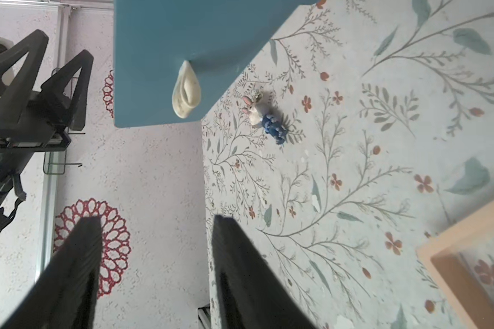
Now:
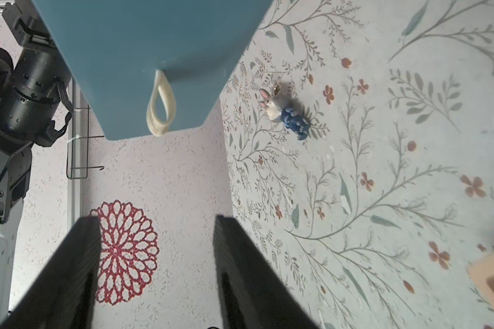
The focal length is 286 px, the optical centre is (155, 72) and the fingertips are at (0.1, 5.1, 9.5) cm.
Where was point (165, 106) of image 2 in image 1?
[187, 93]
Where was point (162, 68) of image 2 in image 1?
[189, 59]
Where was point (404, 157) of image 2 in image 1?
[369, 159]
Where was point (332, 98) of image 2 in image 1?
[309, 107]
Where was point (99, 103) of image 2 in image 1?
[124, 88]
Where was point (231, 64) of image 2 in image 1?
[245, 63]
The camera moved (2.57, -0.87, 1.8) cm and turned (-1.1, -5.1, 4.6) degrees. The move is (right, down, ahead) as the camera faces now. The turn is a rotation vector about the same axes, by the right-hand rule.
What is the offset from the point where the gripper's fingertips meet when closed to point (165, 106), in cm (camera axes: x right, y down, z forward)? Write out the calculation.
In image 1: (187, 93)
Lens distortion: small
Corrected for the turn = (187, 93) rotated by (1.1, 5.1, -4.6) degrees = (214, 84)
Disparity in x = 214 - 165 = 49 px
Pixels from centre = 214 - 155 = 59 px
Depth = (focal length · move right - pixels from centre · move ahead) / disparity = (286 · 2.57 - 59 · 1.8) / 49 = (735.02 - 106.2) / 49 = 628.82 / 49 = 12.8 cm
Right of the camera = (x - centre x) · depth / focal length = (165 - 155) · 12.8 / 286 = 0.4 cm
Down from the camera = (y - centre y) · depth / focal length = (106 - 72) · 12.8 / 286 = 1.5 cm
From the fingertips = (right, down, depth) - fingertips = (0.4, 1.5, 12.8) - (0.1, 5.1, 9.5) = (0.3, -3.6, 3.3) cm
If I closed now, would that point be between the fingertips? no
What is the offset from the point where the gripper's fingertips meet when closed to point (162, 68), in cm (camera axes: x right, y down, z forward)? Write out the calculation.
In image 1: (189, 59)
Lens distortion: small
Corrected for the turn = (189, 59) rotated by (1.1, 5.1, -4.6) degrees = (214, 50)
Disparity in x = 214 - 162 = 52 px
Pixels from centre = 214 - 155 = 59 px
Depth = (focal length · move right - pixels from centre · move ahead) / disparity = (286 · 2.57 - 59 · 1.8) / 52 = (735.02 - 106.2) / 52 = 628.82 / 52 = 12.1 cm
Right of the camera = (x - centre x) · depth / focal length = (162 - 155) · 12.1 / 286 = 0.3 cm
Down from the camera = (y - centre y) · depth / focal length = (68 - 72) · 12.1 / 286 = -0.2 cm
From the fingertips = (right, down, depth) - fingertips = (0.3, -0.2, 12.1) - (0.1, 5.1, 9.5) = (0.2, -5.3, 2.6) cm
If I closed now, would that point be between the fingertips? no
